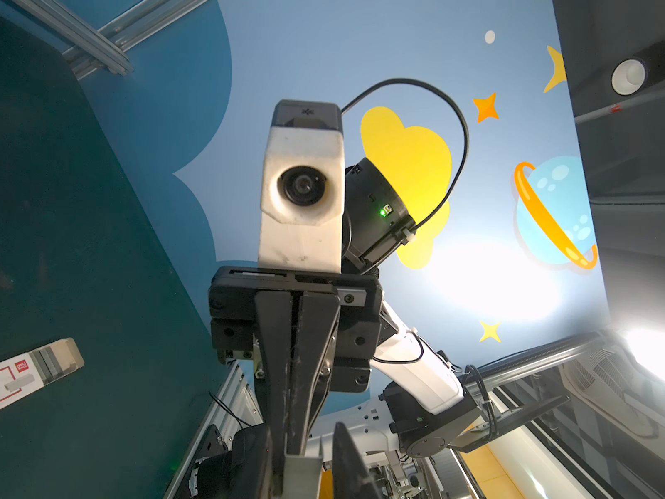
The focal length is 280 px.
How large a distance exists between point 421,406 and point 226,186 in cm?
54.8

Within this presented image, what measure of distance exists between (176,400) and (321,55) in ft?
2.21

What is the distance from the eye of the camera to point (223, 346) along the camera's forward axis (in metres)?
0.15

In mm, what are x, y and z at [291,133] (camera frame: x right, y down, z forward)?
(-16, -41, 110)

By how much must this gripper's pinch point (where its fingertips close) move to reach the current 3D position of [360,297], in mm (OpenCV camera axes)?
(26, -33, 69)

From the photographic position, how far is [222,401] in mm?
560

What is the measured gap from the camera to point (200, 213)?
2.046 feet

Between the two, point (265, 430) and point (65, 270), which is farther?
point (65, 270)

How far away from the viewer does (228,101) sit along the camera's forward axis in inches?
23.61

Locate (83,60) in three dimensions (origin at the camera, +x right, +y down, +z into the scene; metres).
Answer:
(-0.492, -0.346, 0.535)

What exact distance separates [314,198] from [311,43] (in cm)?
60.4

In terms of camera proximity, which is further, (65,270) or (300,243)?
(65,270)

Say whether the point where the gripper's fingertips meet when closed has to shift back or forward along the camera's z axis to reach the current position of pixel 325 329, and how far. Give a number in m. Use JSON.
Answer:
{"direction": "forward", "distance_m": 0.037}

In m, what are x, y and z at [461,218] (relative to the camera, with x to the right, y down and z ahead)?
(0.284, -0.060, 0.670)

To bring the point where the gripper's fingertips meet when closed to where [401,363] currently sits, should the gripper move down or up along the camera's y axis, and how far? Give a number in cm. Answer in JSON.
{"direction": "down", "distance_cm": 5.5}

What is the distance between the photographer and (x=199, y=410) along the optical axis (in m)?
0.49

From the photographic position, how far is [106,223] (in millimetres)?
450

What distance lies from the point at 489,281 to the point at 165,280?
731 mm

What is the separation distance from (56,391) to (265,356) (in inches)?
13.52

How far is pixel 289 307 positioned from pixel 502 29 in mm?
727

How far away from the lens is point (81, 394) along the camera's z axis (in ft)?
0.97

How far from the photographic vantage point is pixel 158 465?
0.36 metres

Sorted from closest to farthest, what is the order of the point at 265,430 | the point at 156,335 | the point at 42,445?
the point at 265,430, the point at 42,445, the point at 156,335

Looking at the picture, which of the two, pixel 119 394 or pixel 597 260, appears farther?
pixel 597 260

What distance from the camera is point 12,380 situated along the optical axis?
9.11 inches

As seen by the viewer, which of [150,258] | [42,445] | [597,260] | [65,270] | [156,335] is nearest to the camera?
[42,445]

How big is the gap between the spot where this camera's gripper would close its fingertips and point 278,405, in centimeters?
1.6
